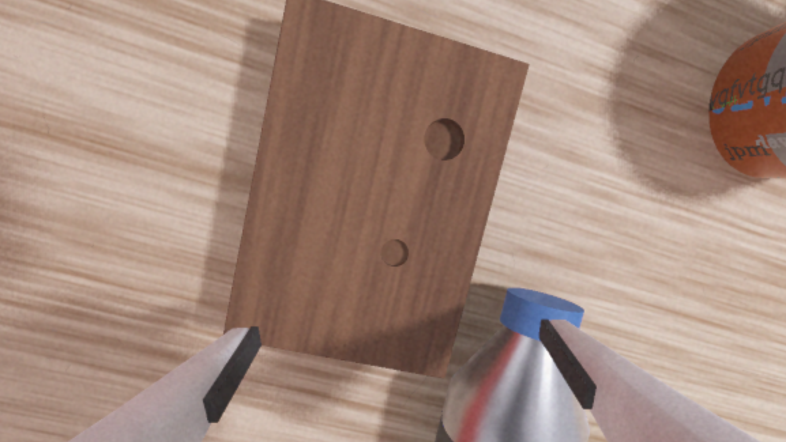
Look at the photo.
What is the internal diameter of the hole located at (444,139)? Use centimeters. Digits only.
1.5
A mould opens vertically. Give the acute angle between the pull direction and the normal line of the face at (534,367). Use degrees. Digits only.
33
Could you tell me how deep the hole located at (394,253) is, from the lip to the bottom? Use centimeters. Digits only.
0.3
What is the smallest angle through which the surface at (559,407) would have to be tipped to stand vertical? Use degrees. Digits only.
60
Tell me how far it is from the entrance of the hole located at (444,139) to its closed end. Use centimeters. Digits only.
0.6
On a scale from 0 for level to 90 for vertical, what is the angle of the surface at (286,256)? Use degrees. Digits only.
0
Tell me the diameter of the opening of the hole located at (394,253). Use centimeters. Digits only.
1.0
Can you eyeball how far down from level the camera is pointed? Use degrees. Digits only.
85
